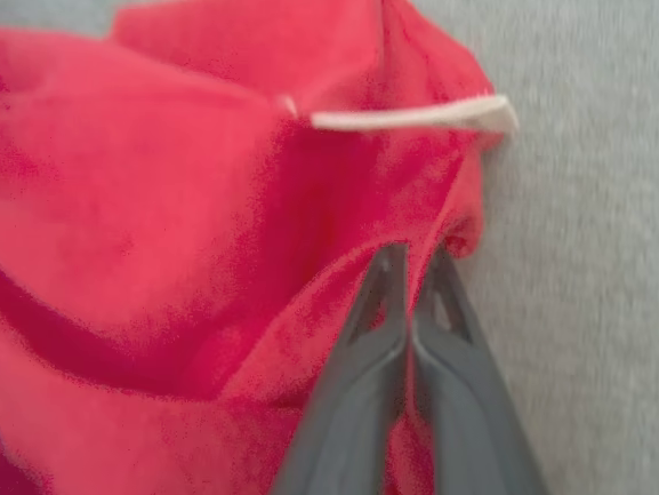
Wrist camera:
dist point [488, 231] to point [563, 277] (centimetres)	2
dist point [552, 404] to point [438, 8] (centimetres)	13
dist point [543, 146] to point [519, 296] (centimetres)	4
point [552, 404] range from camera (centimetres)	11
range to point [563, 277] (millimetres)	121
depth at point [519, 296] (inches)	5
